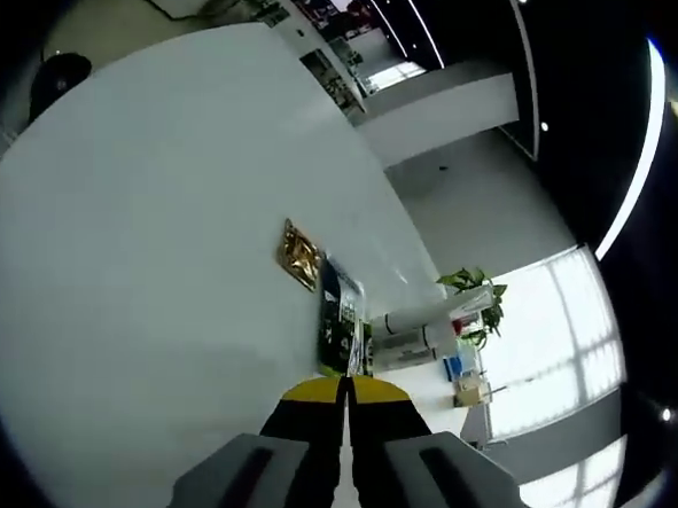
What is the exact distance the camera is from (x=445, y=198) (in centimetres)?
285.6

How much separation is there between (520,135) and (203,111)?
383.9 cm

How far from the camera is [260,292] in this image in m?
0.185

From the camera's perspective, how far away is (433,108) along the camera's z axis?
2104 mm

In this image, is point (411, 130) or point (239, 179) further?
point (411, 130)

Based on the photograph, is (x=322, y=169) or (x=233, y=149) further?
(x=322, y=169)

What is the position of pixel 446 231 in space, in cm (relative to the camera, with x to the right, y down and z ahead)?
(128.8, -28.3, 269.5)

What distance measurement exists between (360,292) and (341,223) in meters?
0.117

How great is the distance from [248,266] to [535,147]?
11.491ft

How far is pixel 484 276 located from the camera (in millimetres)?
1127

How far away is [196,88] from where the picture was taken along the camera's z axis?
0.577 feet

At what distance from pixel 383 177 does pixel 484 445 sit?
255.5 centimetres

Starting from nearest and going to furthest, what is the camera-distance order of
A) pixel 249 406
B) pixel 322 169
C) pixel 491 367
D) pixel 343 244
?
1. pixel 249 406
2. pixel 343 244
3. pixel 322 169
4. pixel 491 367

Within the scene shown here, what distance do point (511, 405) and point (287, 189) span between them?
2.657 meters

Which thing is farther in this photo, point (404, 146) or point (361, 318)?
point (404, 146)

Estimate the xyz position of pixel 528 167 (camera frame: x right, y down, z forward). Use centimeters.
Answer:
(254.6, -120.1, 238.6)

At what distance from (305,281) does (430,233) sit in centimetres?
281.4

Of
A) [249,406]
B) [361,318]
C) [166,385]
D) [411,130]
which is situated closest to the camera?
[166,385]

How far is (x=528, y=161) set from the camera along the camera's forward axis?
7.921ft

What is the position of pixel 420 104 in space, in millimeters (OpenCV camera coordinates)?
(839, -1569, 2086)

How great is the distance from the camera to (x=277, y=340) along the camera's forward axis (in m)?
0.181

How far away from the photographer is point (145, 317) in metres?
0.096

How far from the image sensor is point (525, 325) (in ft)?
6.040
